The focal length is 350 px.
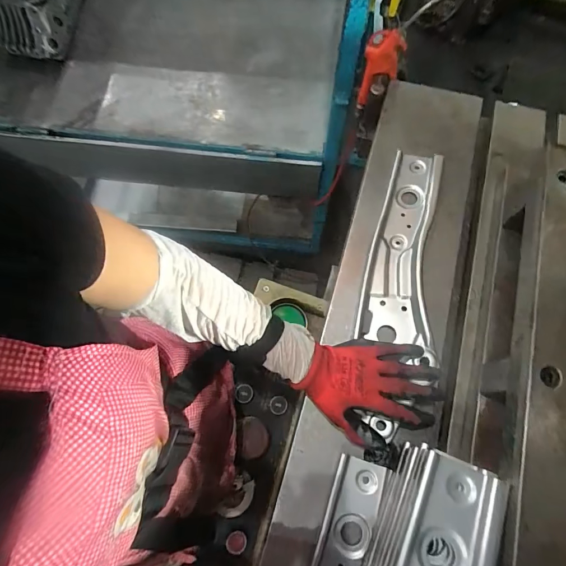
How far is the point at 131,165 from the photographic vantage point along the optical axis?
3.360 ft

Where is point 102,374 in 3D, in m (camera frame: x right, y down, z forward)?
(-0.116, 0.059, 0.231)

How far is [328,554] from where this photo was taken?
39.4 centimetres

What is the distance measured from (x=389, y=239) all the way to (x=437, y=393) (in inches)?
9.19

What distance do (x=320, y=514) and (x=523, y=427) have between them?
0.816 ft

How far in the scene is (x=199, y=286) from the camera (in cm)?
38.6

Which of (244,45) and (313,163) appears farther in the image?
(244,45)

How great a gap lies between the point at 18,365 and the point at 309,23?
4.001ft

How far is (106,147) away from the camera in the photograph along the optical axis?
964 millimetres

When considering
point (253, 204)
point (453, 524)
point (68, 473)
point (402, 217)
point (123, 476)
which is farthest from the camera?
point (253, 204)

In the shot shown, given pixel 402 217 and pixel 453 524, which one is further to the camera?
pixel 402 217

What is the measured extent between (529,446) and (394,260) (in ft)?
0.918

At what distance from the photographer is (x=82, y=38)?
3.444 feet

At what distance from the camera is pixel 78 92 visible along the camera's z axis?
986 mm

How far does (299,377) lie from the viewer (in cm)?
42.6

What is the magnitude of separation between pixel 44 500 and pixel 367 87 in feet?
2.513

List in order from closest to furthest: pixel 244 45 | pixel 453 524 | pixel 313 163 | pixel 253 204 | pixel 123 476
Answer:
1. pixel 123 476
2. pixel 453 524
3. pixel 313 163
4. pixel 244 45
5. pixel 253 204

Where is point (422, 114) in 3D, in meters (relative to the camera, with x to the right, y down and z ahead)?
(0.238, -0.287, 0.600)

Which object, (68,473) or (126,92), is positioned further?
(126,92)

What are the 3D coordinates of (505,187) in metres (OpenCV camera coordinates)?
(0.345, -0.148, 0.539)

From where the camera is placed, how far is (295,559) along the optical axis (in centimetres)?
40.9

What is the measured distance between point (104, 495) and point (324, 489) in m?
0.292

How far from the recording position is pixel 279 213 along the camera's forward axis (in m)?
1.493
